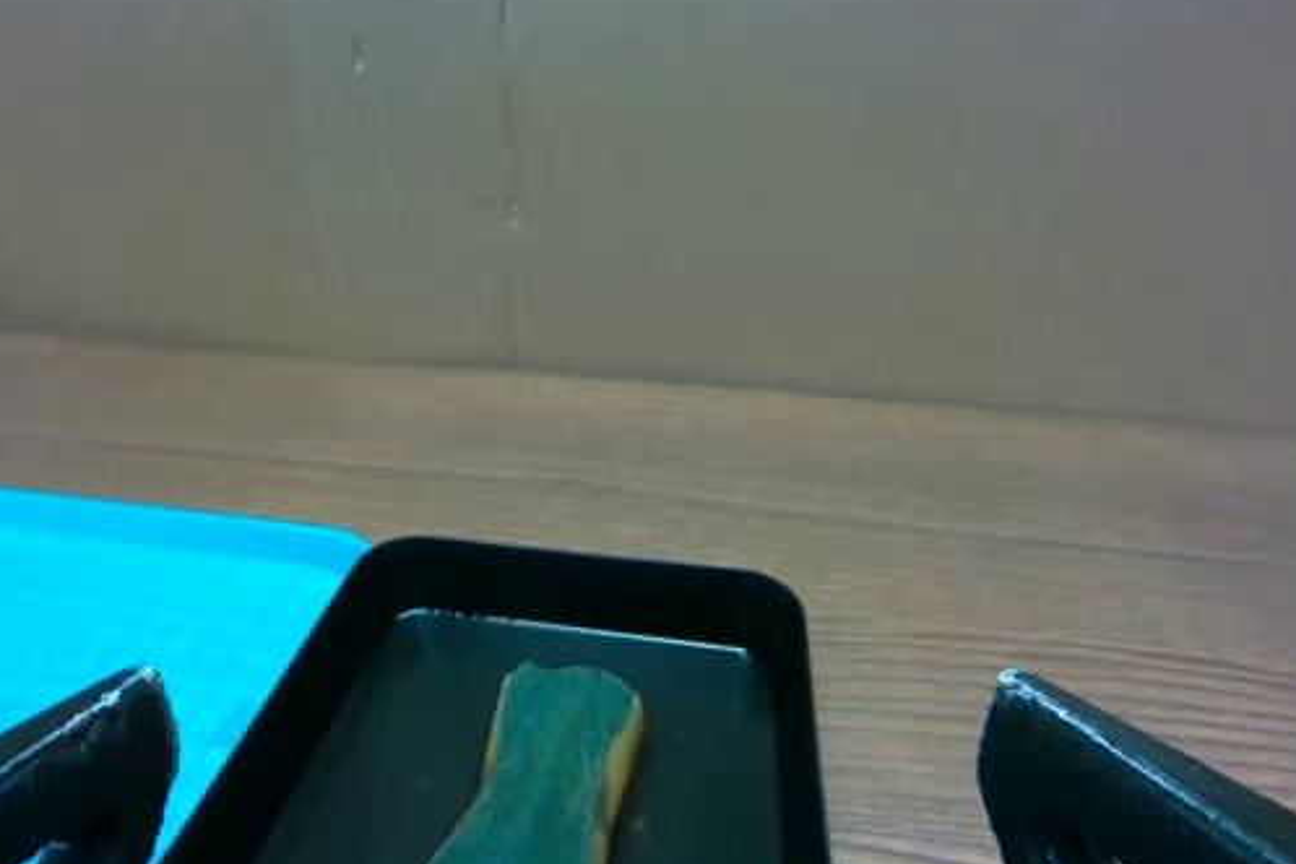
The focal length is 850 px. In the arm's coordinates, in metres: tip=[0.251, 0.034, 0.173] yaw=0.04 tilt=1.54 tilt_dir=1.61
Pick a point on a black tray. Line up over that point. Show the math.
Black tray: at (339, 795)
Going straight down, the gripper lands: below the picture
Offset right in the picture ≈ -0.081 m
Offset up in the picture ≈ 0.132 m
Picture right, in the arm's axes = (cos(yaw), sin(yaw)) = (cos(0.04), sin(0.04)) = (0.999, 0.040)
Picture up, in the arm's axes = (-sin(yaw), cos(yaw)) = (-0.040, 0.999)
Move = offset right × picture right + offset up × picture up = -0.081 × (0.999, 0.040) + 0.132 × (-0.040, 0.999) = (-0.086, 0.129) m
Target = tip + move = (0.251, 0.034) + (-0.086, 0.129) = (0.165, 0.163) m
Length of the move = √((-0.086)² + 0.129²) = 0.155 m
Lined up to begin with (within 0.02 m)? 0.155 ≥ 0.02, so no
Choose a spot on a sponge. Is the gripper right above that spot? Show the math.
Sponge: at (532, 828)
Going straight down, the gripper lands: below the picture
Offset right in the picture ≈ -0.012 m
Offset up in the picture ≈ 0.102 m
Picture right, in the arm's axes = (cos(yaw), sin(yaw)) = (cos(0.04), sin(0.04)) = (0.999, 0.040)
Picture up, in the arm's axes = (-sin(yaw), cos(yaw)) = (-0.040, 0.999)
Move = offset right × picture right + offset up × picture up = -0.012 × (0.999, 0.040) + 0.102 × (-0.040, 0.999) = (-0.016, 0.101) m
Target = tip + move = (0.251, 0.034) + (-0.016, 0.101) = (0.235, 0.135) m
Length of the move = √((-0.016)² + 0.101²) = 0.102 m
Lined up (within 0.02 m)? 0.102 ≥ 0.02, so no
